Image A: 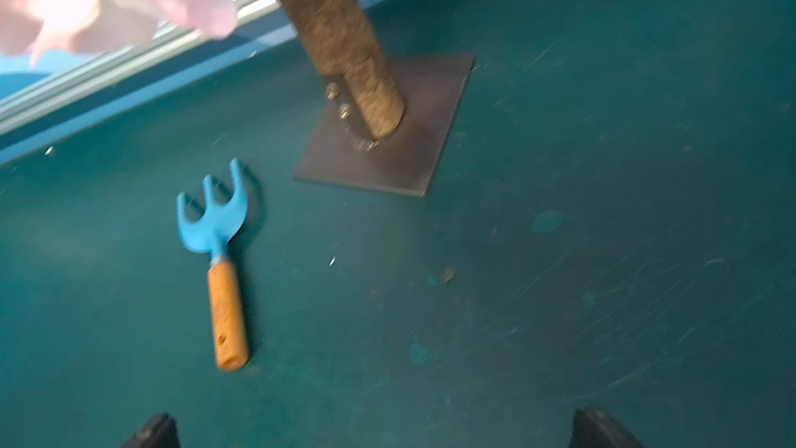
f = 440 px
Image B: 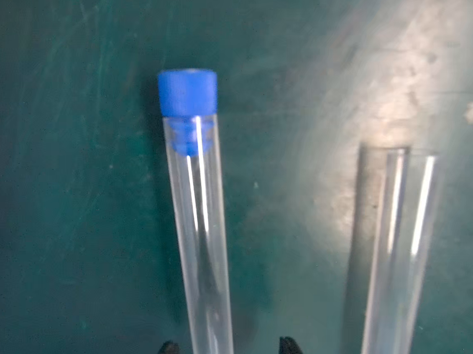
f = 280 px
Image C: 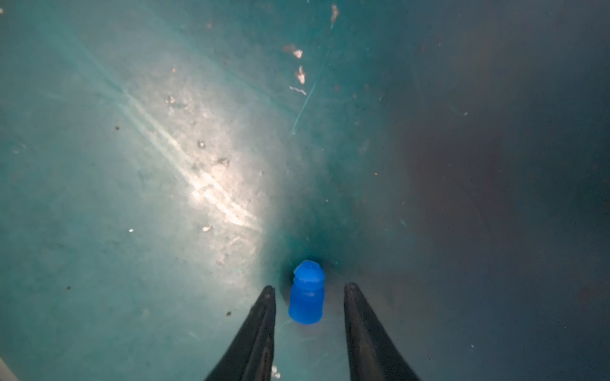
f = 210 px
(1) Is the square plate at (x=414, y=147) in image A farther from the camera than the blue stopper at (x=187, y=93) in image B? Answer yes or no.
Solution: Yes
